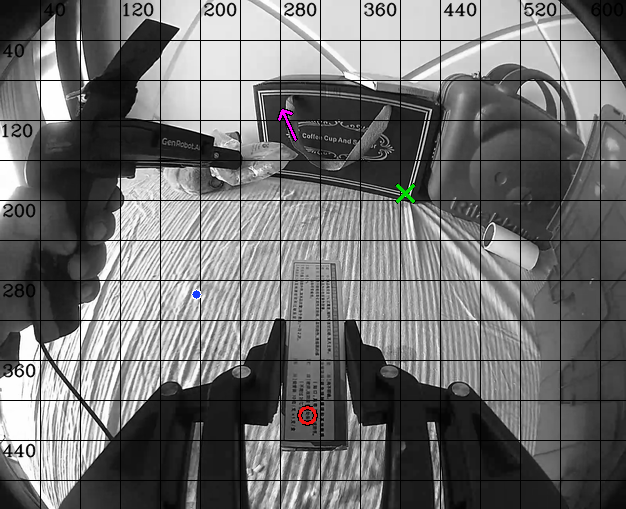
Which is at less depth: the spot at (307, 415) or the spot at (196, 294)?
The spot at (307, 415)
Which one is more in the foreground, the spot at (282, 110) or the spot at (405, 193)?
The spot at (282, 110)
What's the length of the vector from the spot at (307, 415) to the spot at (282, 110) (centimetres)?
38.8 cm
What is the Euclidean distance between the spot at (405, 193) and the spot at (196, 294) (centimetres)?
35.7 cm
